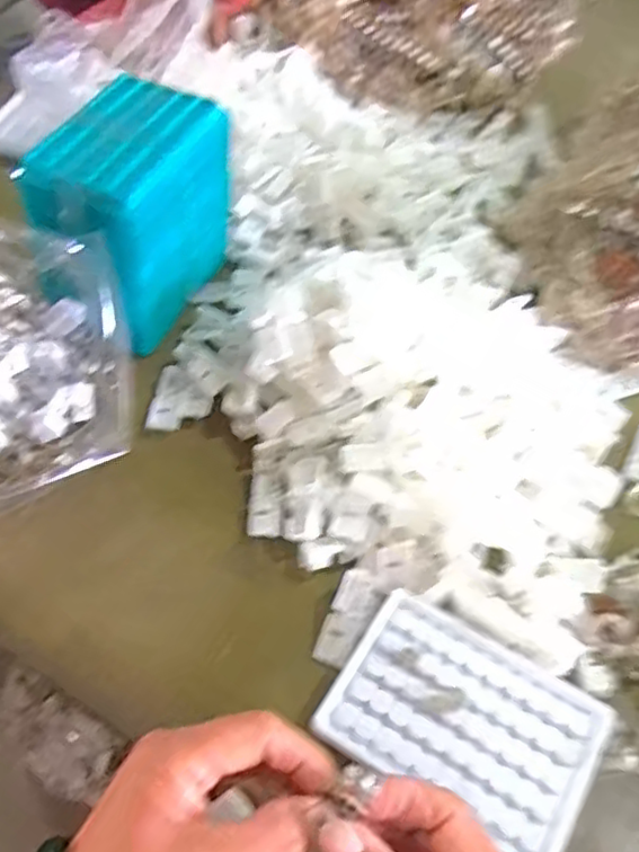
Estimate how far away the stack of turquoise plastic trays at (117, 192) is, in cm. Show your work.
Edges: (77, 111), (215, 275)
Actual size ≈ 15.4 cm
Apparent size = √((215 - 77)² + (275 - 111)²) = 214 px
Focal length ≈ 740 px
Distance from the camera = focal length · actual size / apparent size = 740 · 15.4 / 214 = 53.3 cm
